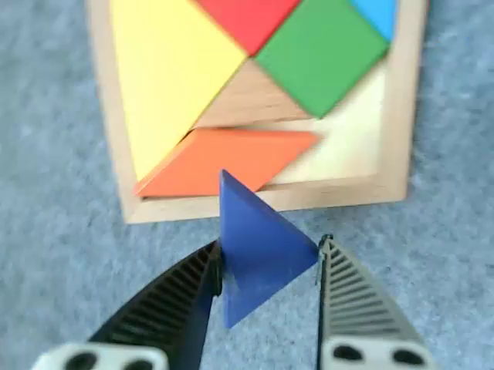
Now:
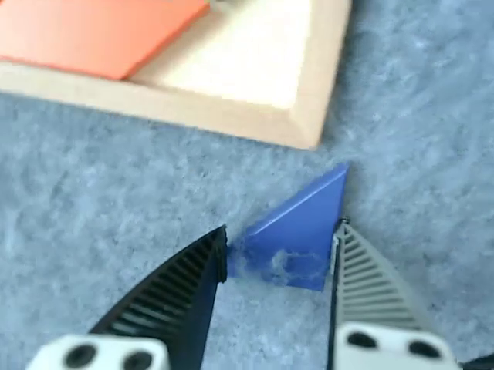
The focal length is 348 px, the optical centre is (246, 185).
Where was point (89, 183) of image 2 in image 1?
hidden
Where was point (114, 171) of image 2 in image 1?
hidden
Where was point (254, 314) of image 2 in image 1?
hidden
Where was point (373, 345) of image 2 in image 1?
on the gripper
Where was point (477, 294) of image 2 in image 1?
out of view
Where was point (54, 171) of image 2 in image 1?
hidden
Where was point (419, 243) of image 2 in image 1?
out of view
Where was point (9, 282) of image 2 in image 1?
hidden
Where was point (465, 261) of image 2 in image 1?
out of view
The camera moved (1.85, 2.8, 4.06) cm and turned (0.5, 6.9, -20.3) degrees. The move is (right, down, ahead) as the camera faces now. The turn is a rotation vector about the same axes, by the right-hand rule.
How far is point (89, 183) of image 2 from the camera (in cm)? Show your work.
Match in image 1: hidden, so can't triangulate
Estimated depth ≈ 12.6 cm
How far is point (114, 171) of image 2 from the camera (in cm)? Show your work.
Match in image 1: hidden, so can't triangulate
Estimated depth ≈ 12.4 cm
